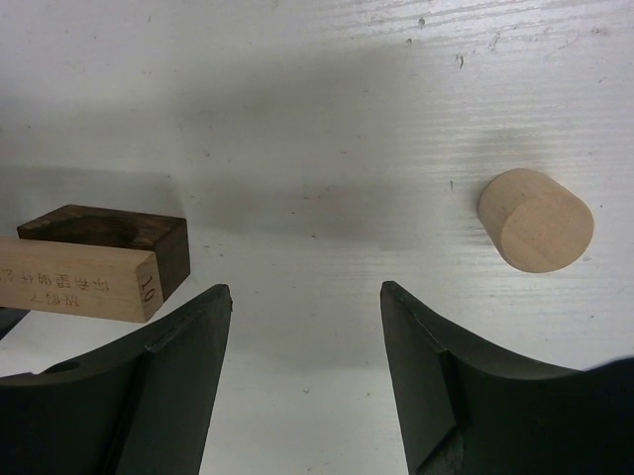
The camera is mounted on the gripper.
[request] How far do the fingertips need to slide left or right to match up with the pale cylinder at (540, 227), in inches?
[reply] right 3.0 in
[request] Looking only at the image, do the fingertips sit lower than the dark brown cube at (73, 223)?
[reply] yes
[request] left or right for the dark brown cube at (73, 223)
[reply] left
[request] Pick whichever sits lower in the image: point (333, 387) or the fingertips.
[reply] point (333, 387)
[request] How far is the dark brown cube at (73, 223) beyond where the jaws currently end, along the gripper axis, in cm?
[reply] around 3.1 cm
